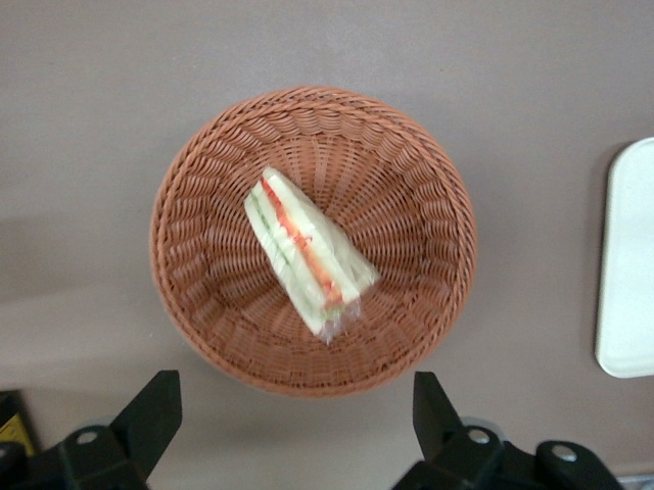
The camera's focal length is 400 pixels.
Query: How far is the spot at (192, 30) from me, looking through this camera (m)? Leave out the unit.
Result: 0.348
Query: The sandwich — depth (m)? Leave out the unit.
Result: 0.307
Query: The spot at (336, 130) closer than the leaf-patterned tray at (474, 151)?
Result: Not in frame.
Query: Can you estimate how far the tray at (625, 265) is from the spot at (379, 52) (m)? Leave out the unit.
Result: 0.337
